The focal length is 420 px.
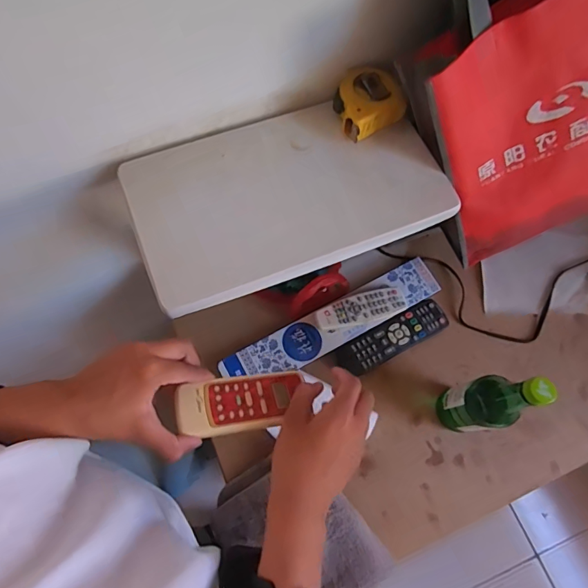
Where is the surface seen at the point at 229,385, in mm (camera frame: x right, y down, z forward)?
(-65, 91, 412)

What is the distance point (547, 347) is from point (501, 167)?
0.329 metres

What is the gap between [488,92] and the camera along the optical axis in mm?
436

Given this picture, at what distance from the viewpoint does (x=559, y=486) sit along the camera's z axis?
1426mm

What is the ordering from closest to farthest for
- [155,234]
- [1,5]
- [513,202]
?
[1,5] < [155,234] < [513,202]

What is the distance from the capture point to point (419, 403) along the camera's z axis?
629 mm

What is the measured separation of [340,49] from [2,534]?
0.511 m

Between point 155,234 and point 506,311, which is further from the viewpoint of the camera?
point 506,311

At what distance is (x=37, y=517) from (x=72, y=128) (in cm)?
34.1

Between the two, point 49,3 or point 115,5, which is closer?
point 49,3

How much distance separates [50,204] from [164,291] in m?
0.197

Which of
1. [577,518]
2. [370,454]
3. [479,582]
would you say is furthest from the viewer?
[577,518]

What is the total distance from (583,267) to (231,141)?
24.56 inches

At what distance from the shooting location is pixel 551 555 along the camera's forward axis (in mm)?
1396

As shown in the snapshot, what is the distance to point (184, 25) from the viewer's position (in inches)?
13.38

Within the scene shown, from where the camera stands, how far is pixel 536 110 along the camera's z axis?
1.498 ft

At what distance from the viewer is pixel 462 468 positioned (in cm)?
60.2

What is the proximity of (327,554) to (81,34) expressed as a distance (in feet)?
1.908

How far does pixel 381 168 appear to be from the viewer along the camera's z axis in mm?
491

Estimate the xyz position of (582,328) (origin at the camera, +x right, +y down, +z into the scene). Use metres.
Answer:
(0.465, 0.056, 0.688)

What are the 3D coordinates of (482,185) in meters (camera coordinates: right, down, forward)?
(0.229, -0.132, 0.516)

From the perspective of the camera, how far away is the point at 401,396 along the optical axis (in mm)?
629

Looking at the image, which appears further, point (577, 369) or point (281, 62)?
point (577, 369)
